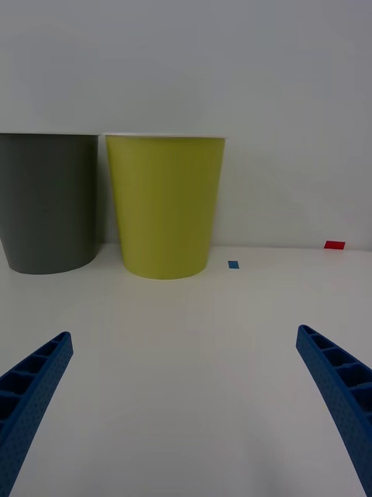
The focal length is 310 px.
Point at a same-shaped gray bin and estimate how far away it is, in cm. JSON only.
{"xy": [48, 199], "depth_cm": 47.1}
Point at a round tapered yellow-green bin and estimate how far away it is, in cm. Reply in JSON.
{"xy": [166, 200], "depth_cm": 45.5}
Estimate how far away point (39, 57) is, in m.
0.546
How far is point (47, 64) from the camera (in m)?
0.550
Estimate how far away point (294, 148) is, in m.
0.609
